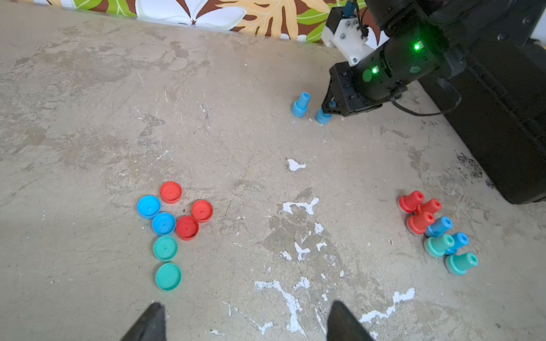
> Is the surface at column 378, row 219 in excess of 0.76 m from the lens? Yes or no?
No
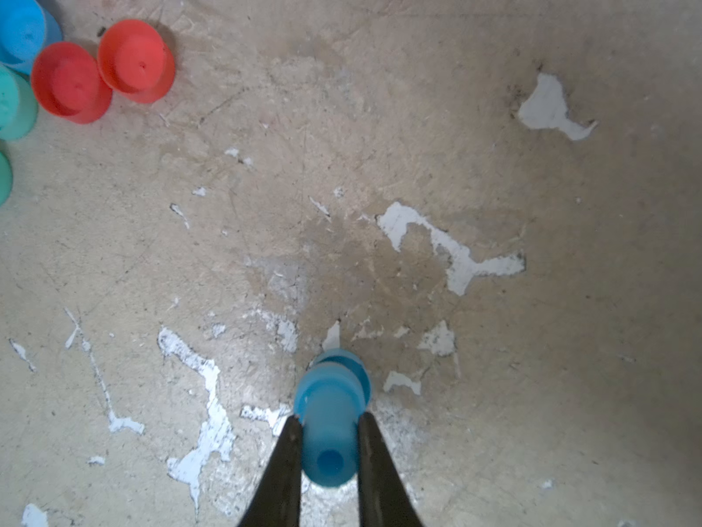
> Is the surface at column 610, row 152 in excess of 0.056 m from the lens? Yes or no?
Yes
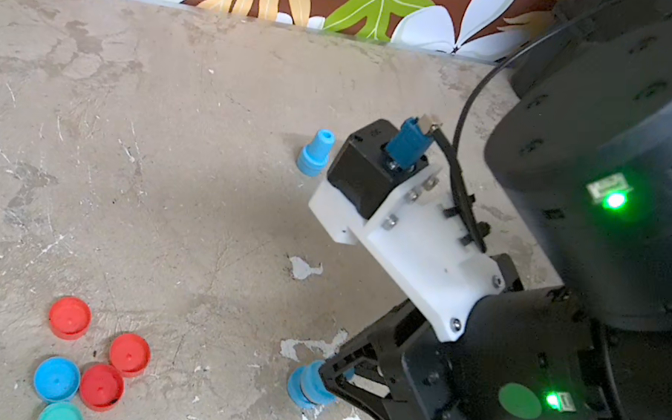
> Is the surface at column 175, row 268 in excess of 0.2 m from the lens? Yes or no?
Yes
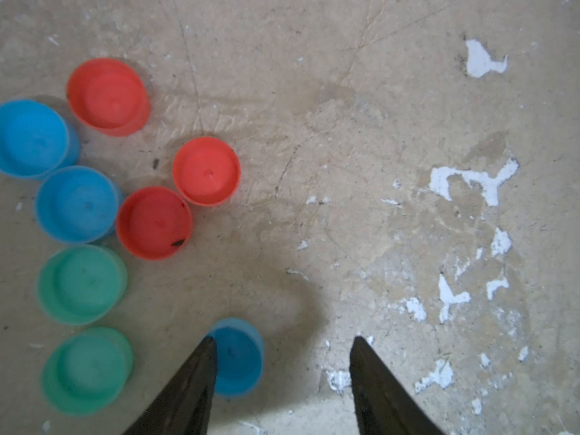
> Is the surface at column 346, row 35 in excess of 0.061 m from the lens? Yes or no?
Yes
